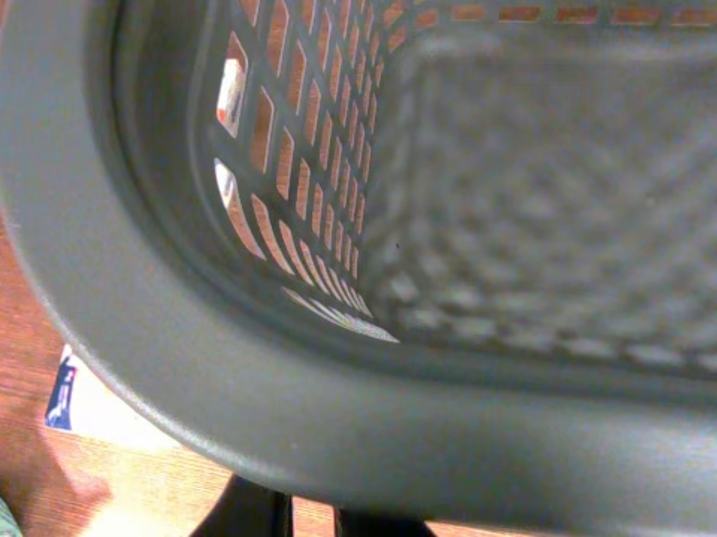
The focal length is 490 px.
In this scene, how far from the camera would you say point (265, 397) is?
58 mm

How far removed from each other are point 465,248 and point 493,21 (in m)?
0.169

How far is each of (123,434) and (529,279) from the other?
0.266 meters

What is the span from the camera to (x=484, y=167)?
330mm

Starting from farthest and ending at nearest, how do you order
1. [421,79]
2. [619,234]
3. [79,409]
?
[421,79], [619,234], [79,409]

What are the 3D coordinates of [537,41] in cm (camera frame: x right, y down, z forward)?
(12.6, -16.1, 34.8)

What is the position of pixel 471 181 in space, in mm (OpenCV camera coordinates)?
(75, -58, 328)

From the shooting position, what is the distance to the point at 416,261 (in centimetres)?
31.8

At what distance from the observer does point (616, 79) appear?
0.336 metres

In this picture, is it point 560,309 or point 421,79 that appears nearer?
point 560,309

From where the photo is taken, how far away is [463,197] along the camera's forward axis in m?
0.326

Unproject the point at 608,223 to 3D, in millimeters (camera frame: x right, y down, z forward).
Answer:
(158, -29, 314)

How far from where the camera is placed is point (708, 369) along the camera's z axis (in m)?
0.289

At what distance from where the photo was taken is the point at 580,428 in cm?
5.5

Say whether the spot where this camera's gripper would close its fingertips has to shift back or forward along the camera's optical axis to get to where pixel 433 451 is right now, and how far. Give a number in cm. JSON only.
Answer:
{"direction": "back", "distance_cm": 3.9}

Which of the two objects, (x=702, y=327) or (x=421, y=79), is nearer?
(x=702, y=327)

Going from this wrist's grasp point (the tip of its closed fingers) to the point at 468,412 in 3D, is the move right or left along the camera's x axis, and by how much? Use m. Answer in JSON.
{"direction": "right", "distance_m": 0.019}

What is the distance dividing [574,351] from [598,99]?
17.1cm

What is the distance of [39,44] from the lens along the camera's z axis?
74mm

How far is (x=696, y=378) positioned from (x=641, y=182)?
12.3 cm

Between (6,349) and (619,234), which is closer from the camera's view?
(619,234)

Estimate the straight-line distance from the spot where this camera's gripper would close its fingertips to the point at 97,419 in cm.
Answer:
24.8

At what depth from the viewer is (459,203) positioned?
32.5 cm

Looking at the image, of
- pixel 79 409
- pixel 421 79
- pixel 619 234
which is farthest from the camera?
pixel 421 79

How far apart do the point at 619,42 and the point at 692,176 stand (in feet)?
0.349

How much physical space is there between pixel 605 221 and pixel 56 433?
0.404m

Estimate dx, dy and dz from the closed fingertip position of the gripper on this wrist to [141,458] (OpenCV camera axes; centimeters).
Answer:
(-14.5, 9.9, 23.3)
